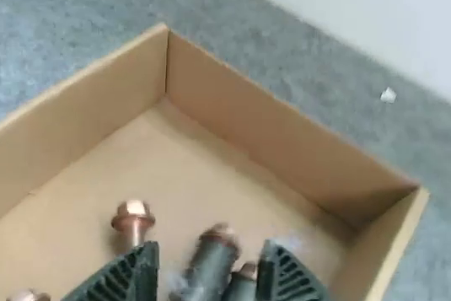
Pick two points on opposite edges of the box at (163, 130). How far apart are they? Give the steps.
Physical size ≈ 12.7 cm
Opposite edges: (158, 25), (172, 281)
Apparent size = sqrt((172 - 158)^2 + (281 - 25)^2) = 256 px
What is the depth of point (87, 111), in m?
0.18
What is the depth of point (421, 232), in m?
0.21
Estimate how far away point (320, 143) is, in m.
0.18
